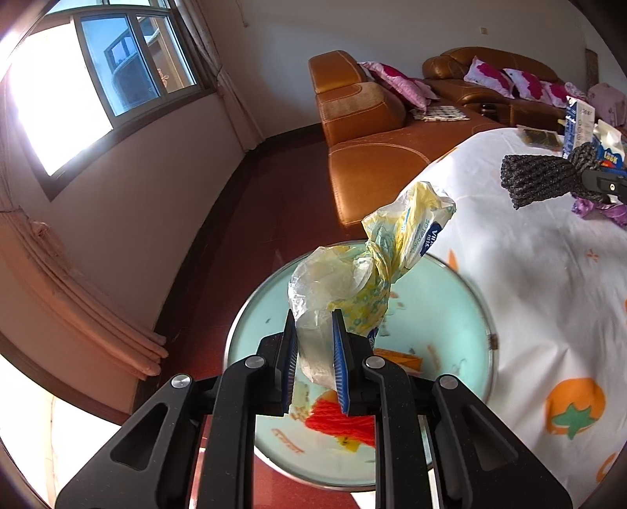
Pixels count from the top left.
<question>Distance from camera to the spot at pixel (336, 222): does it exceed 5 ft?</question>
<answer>No</answer>
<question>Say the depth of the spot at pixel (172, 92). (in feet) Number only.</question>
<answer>4.1</answer>
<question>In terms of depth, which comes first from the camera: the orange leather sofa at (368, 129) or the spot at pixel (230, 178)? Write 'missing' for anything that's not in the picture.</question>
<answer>orange leather sofa at (368, 129)</answer>
